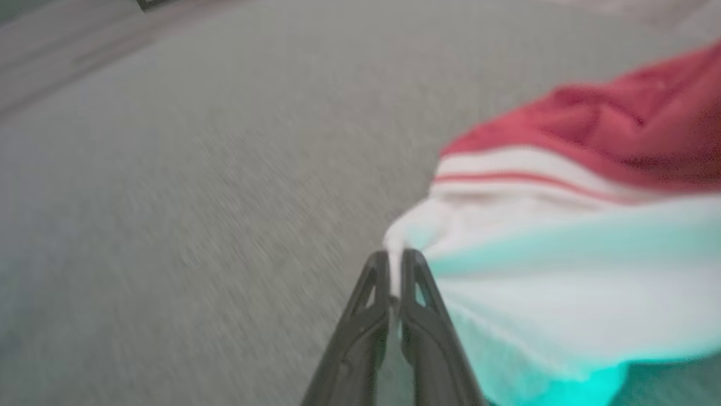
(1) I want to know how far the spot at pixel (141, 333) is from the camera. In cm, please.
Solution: The spot at pixel (141, 333) has a depth from the camera of 15.1 centimetres.
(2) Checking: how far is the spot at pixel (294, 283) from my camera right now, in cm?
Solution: The spot at pixel (294, 283) appears at a camera distance of 14.2 centimetres.
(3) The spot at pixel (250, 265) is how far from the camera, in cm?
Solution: By my estimate, the spot at pixel (250, 265) is 15.6 centimetres from the camera.
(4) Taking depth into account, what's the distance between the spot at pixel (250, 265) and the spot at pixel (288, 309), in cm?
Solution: The distance from the spot at pixel (250, 265) to the spot at pixel (288, 309) is 3.2 centimetres.
